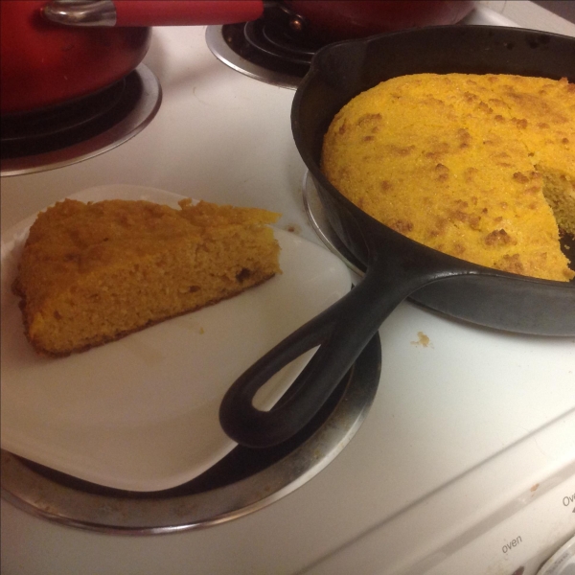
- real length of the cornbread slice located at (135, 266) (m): 0.140
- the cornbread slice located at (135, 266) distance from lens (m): 0.415
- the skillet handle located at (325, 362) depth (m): 0.354
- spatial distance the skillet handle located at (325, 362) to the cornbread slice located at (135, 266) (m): 0.123
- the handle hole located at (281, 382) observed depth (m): 0.408
